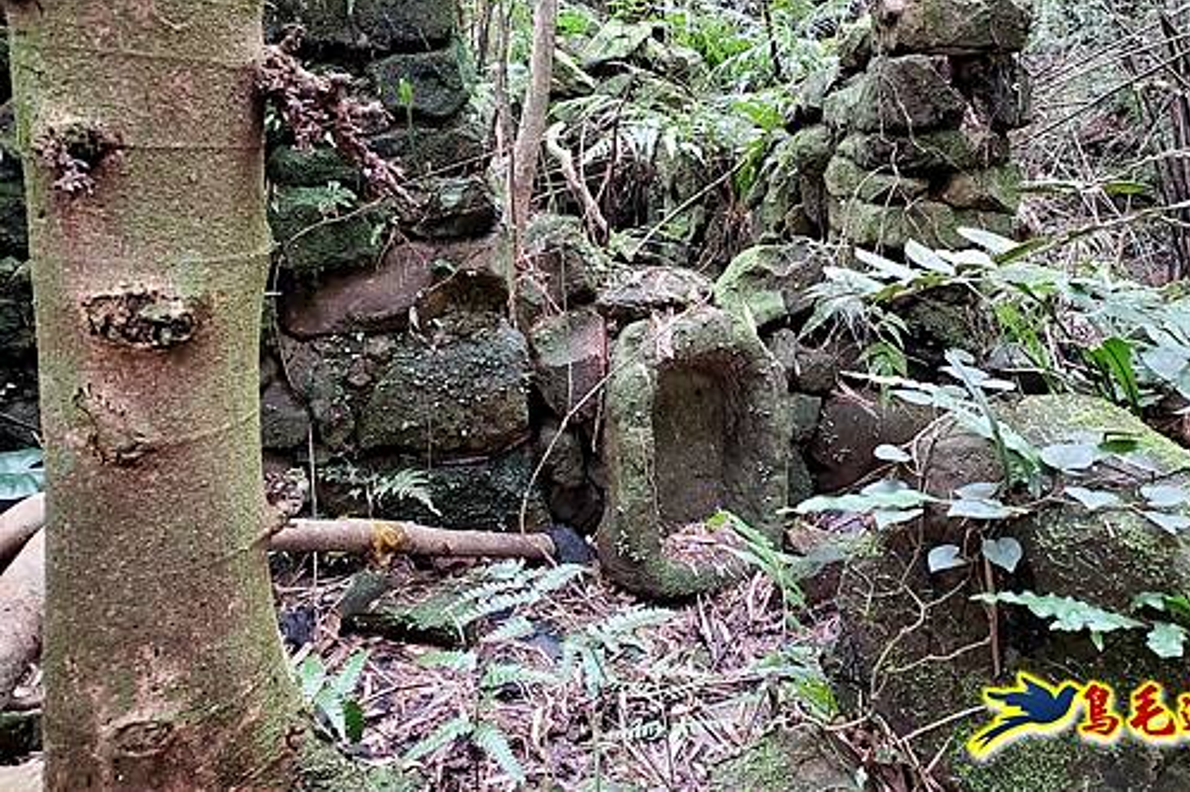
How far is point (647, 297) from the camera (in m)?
3.023
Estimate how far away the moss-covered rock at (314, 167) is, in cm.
257.6
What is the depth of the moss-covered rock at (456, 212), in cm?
274.8
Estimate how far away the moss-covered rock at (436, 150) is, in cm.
271.7
